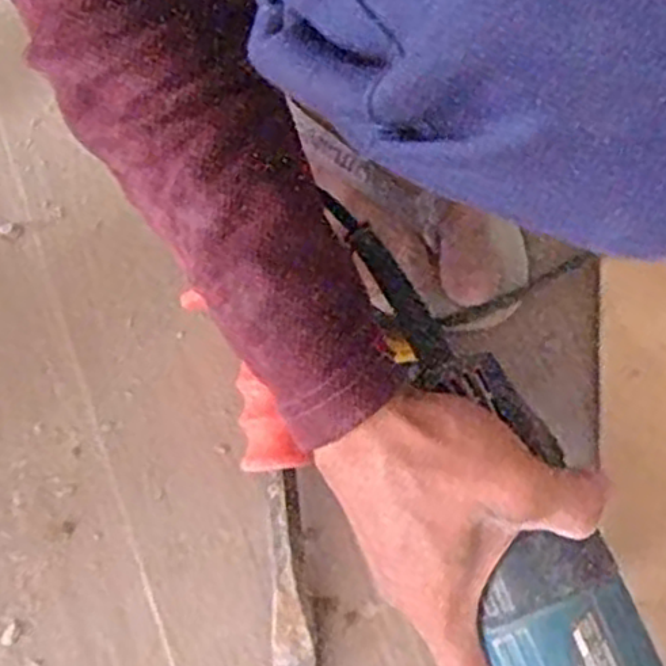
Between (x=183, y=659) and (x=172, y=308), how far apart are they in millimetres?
175

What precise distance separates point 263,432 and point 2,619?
0.158 meters

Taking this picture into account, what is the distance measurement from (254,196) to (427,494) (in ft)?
0.411

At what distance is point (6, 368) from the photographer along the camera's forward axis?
1.605 feet

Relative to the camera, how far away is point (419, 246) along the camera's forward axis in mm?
472

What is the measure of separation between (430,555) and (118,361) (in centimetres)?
22.2

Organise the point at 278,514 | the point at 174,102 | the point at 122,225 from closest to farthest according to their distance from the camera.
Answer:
1. the point at 174,102
2. the point at 278,514
3. the point at 122,225

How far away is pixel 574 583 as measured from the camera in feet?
1.128

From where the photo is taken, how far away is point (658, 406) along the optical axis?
451 mm

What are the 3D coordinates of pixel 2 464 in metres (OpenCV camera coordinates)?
(-0.170, 0.066, 0.476)

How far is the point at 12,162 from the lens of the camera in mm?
520

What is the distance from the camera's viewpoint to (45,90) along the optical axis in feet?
1.764

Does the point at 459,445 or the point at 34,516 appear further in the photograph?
the point at 34,516

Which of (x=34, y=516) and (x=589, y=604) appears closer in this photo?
(x=589, y=604)

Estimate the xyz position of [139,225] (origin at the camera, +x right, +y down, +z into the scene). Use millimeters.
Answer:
(-109, -62, 506)

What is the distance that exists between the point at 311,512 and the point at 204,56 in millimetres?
236

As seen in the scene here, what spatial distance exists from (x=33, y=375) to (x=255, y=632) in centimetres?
17.7

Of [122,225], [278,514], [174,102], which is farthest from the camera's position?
[122,225]

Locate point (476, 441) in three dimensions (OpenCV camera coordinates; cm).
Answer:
(5.3, 3.9, 33.3)

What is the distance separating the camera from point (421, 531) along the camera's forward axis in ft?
1.101

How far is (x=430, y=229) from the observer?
0.472 meters

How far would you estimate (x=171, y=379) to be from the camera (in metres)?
0.483

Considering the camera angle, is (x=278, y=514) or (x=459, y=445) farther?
(x=278, y=514)
